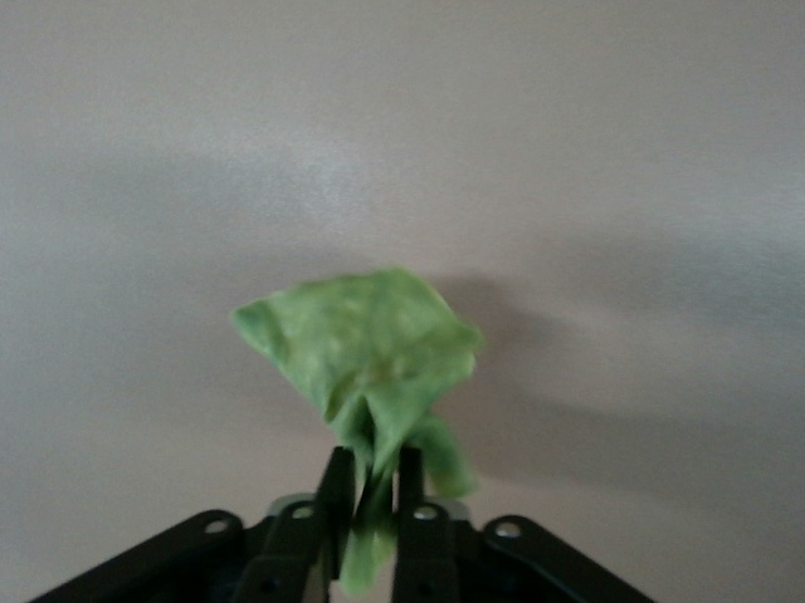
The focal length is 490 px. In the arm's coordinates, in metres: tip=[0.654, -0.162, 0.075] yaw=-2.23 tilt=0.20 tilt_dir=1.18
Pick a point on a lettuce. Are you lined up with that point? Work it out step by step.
Lettuce: at (359, 346)
Going straight down, the gripper lands at: (375, 490)
Gap right in the picture ≈ -0.008 m
Gap up in the picture ≈ 0.047 m
Picture right, in the arm's axes = (cos(yaw), sin(yaw)) = (cos(-2.23), sin(-2.23)) = (-0.612, -0.790)
Picture up, in the arm's axes = (-sin(yaw), cos(yaw)) = (0.790, -0.612)
Move = gap right × picture right + gap up × picture up = -0.008 × (-0.612, -0.790) + 0.047 × (0.790, -0.612) = (0.042, -0.022) m
Target = tip + move = (0.654, -0.162) + (0.042, -0.022) = (0.696, -0.184) m
Length of the move = √(0.042² + (-0.022)²) = 0.047 m
Lined up (within 0.02 m)? 0.047 ≥ 0.02, so no
